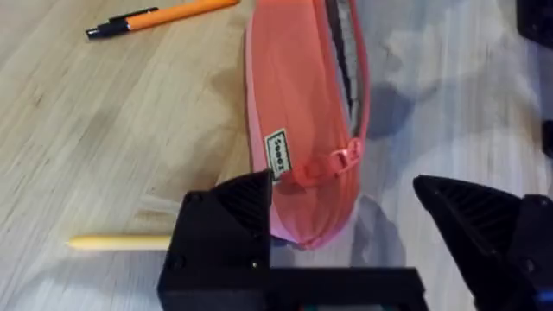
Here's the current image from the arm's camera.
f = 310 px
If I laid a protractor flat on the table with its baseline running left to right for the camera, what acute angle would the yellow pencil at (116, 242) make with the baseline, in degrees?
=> 1 deg
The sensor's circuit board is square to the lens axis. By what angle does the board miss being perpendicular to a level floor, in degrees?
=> 65 deg
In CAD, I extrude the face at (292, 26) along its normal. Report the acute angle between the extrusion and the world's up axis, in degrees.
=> 67 deg
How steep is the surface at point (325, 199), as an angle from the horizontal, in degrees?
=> 67 deg
